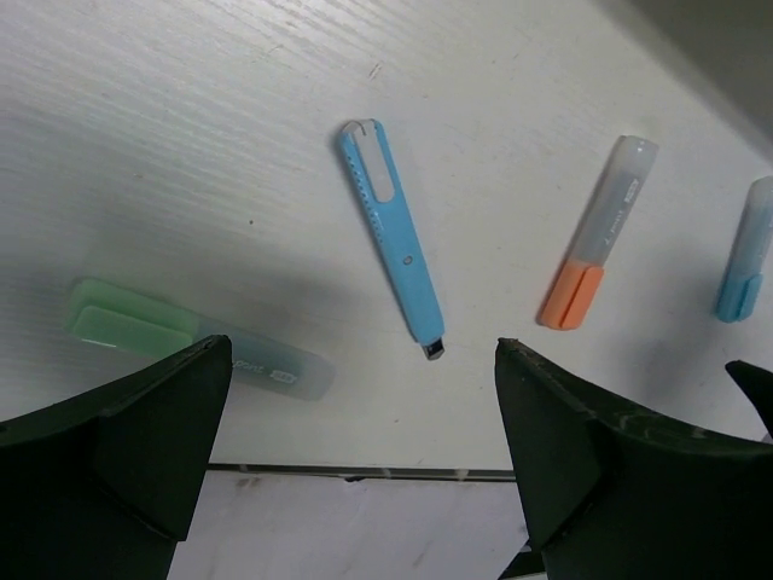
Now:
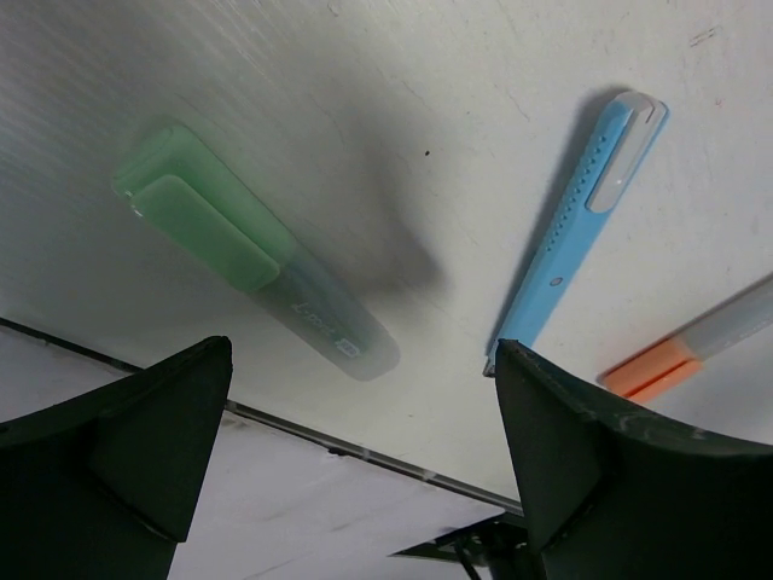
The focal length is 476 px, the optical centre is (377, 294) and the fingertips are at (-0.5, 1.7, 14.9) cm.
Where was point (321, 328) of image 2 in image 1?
[251, 369]
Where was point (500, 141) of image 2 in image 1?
[294, 192]
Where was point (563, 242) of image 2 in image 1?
[384, 231]
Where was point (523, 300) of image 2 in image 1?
[398, 284]
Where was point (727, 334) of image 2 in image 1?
[600, 234]
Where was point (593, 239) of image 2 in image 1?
[410, 219]
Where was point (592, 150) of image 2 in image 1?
[350, 167]
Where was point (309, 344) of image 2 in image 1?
[250, 385]
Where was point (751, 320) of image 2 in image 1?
[610, 215]
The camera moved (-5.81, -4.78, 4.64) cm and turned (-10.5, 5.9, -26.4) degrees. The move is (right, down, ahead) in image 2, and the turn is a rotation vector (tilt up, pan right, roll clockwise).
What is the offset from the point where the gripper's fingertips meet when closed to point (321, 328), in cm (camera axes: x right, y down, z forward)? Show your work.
Match in image 1: (251, 369)
Lens distortion: small
Without the rotation = (251, 369) rotated by (10.5, -5.9, 26.4) degrees = (197, 208)
Shift in x = 197 - 321 = -124 px
Pixels from centre = 197 - 377 = -180 px
Depth = (focal length * move right - pixels from centre * move ahead) / shift = (476 * (-5.81) - (-180) * 4.64) / (-124) = (-2765.56 - (-835.2)) / (-124) = -1930.36 / (-124) = 15.6 cm
Right of the camera = (x - centre x) * depth / focal length = (321 - 377) * 15.6 / 476 = -1.8 cm
Down from the camera = (y - centre y) * depth / focal length = (328 - 294) * 15.6 / 476 = 1.1 cm
Offset = (right, down, depth) - fingertips = (-1.8, 1.1, 15.6) - (-0.5, 1.7, 14.9) = (-1.3, -0.6, 0.7) cm
Would closing now pinch that exact spot? maybe
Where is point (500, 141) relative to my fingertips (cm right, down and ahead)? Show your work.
Match in image 1: (294, 192)
Lens distortion: small
Without the rotation = (294, 192) rotated by (10.5, -5.9, 26.4) degrees = (317, 55)
Shift in x = 317 - 500 = -183 px
Pixels from centre = 317 - 377 = -60 px
Depth = (focal length * move right - pixels from centre * move ahead) / shift = (476 * (-5.81) - (-60) * 4.64) / (-183) = (-2765.56 - (-278.4)) / (-183) = -2487.16 / (-183) = 13.6 cm
Right of the camera = (x - centre x) * depth / focal length = (500 - 377) * 13.6 / 476 = 3.5 cm
Down from the camera = (y - centre y) * depth / focal length = (141 - 294) * 13.6 / 476 = -4.4 cm
Offset = (right, down, depth) - fingertips = (3.5, -4.4, 13.6) - (-0.5, 1.7, 14.9) = (4.0, -6.1, -1.3) cm
Would closing now pinch that exact spot? no
